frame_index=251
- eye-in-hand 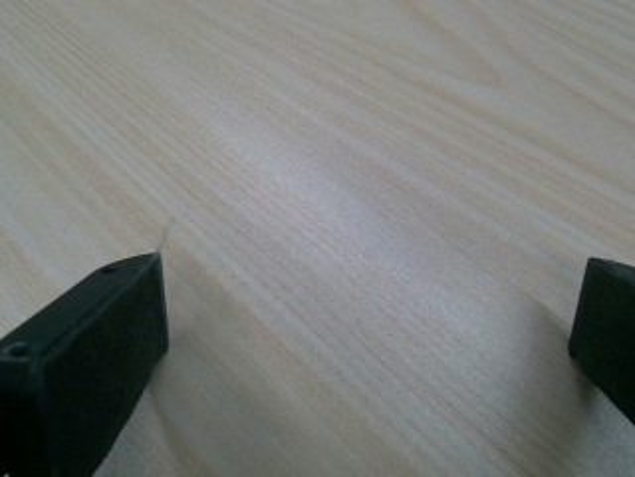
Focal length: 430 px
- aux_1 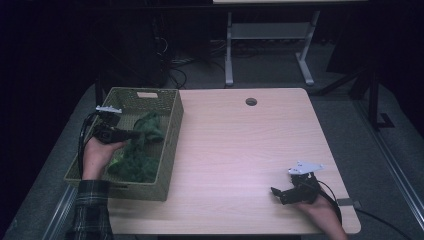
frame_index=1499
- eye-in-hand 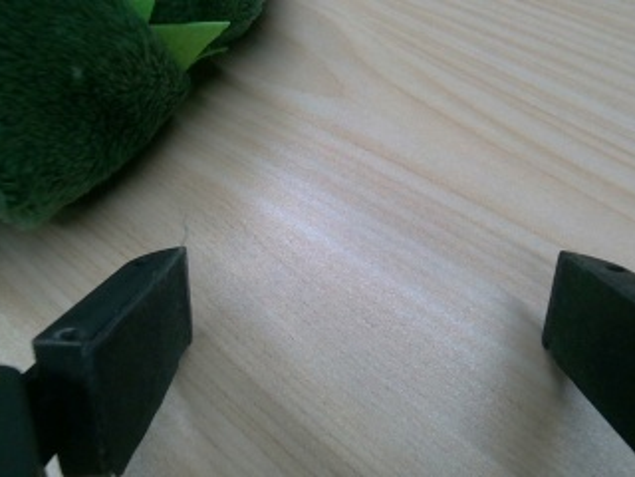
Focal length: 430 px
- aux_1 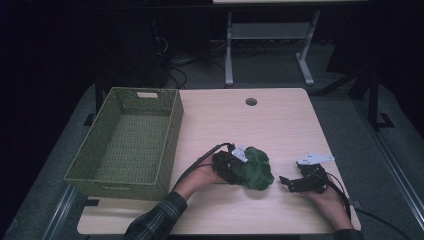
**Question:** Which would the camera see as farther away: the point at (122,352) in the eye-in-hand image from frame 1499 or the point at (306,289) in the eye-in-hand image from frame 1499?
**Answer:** The point at (306,289) in the eye-in-hand image from frame 1499

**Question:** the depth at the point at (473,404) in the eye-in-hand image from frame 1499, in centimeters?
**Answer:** Roughly 9.4 centimetres

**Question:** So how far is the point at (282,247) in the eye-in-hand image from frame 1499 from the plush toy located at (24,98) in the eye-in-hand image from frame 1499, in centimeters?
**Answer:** Roughly 6.5 centimetres

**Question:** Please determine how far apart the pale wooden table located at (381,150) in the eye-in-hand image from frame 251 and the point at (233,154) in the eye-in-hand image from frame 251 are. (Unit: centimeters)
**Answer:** Roughly 4.3 centimetres

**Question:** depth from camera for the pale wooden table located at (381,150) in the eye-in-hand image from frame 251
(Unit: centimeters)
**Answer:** Roughly 12.4 centimetres

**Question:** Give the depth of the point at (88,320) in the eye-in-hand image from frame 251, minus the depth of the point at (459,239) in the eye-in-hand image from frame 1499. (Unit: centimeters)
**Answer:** -5.0 centimetres

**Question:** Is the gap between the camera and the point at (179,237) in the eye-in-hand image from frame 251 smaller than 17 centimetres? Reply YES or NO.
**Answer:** YES

